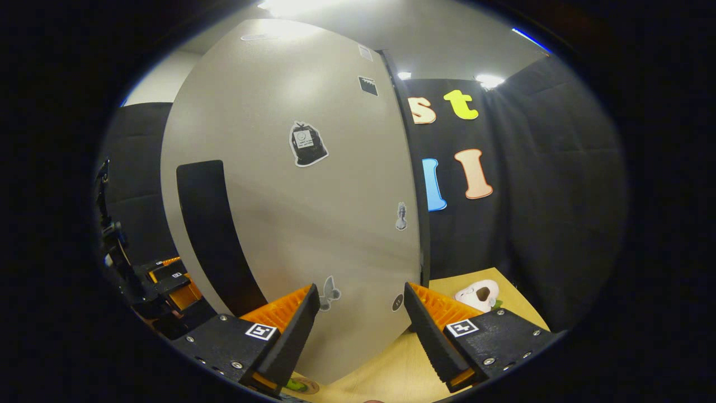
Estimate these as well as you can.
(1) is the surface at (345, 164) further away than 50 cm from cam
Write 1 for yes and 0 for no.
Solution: 0
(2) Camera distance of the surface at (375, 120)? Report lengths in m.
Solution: Looks like 0.26 m.
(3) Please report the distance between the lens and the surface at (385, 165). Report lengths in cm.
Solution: About 28 cm from the camera.
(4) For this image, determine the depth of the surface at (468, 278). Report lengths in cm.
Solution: Roughly 62 cm from the viewpoint.
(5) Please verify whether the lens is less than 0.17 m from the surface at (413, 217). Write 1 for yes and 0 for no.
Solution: 0
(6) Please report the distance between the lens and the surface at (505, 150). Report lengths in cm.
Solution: 71 cm, roughly.
